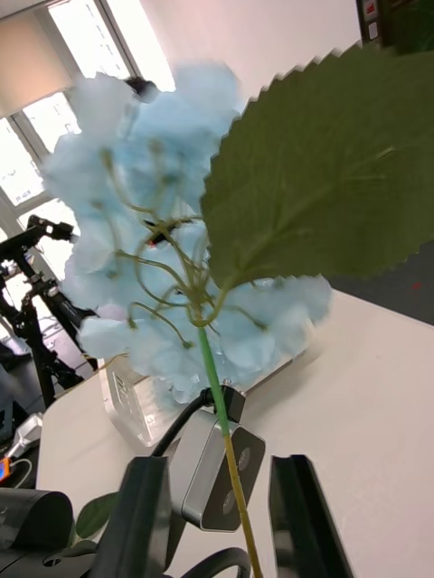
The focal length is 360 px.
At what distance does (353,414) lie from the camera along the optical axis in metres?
0.51

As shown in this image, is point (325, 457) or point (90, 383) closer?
point (325, 457)

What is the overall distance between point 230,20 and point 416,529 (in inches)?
134.22

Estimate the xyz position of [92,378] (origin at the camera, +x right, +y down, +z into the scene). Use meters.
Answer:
(-0.320, 0.238, 0.948)

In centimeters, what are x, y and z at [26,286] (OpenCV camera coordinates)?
(-59.8, -1.1, 113.8)

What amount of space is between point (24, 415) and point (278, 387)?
2.34 meters

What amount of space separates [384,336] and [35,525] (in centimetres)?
58.0

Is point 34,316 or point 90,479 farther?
point 34,316

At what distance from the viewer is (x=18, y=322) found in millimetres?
1093

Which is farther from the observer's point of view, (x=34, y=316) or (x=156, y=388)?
(x=34, y=316)

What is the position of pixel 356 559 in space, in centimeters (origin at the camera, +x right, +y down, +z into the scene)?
(14.9, 27.8, 36.3)

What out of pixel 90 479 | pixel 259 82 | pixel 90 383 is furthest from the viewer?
pixel 259 82

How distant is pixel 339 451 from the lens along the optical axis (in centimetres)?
47.1

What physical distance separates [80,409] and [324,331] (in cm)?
59.1

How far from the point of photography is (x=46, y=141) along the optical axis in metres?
3.96

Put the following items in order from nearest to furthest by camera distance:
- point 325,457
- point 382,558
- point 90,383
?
1. point 382,558
2. point 325,457
3. point 90,383

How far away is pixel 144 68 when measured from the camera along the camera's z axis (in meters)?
3.91

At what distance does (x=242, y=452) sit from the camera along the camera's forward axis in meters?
0.15

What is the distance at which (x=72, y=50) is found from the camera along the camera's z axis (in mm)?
3773

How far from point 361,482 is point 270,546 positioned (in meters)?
0.13

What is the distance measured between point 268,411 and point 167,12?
4.03 m

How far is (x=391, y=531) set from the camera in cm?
36.9

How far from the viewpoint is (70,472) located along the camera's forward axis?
26.29 inches
